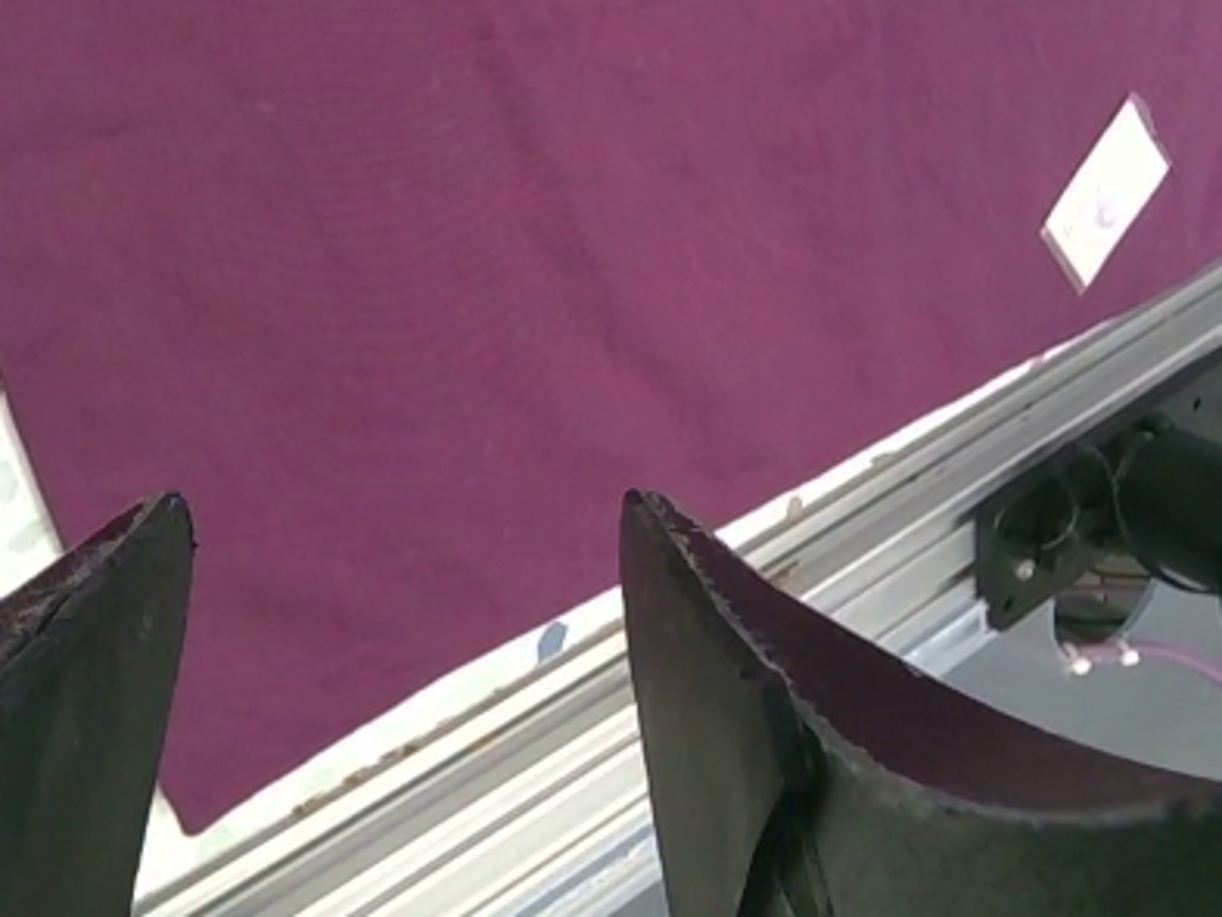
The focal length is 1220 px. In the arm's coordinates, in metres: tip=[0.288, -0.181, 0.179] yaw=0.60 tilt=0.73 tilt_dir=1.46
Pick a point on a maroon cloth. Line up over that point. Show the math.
Maroon cloth: pixel (464, 135)
Going straight down, the gripper lands at: (74, 218)
Gap right in the picture ≈ 0.106 m
Gap up in the picture ≈ 0.010 m
Picture right, in the arm's axes = (cos(yaw), sin(yaw)) = (cos(0.60), sin(0.60)) = (0.825, 0.565)
Picture up, in the arm's axes = (-sin(yaw), cos(yaw)) = (-0.565, 0.825)
Move = gap right * picture right + gap up * picture up = 0.106 * (0.825, 0.565) + 0.010 * (-0.565, 0.825) = (0.082, 0.068) m
Goal = tip + move = (0.288, -0.181) + (0.082, 0.068) = (0.370, -0.113) m
Length of the move = sqrt(0.082^2 + 0.068^2) = 0.107 m
Already lined up (within 0.02 m)? 0.107 >= 0.02, so no
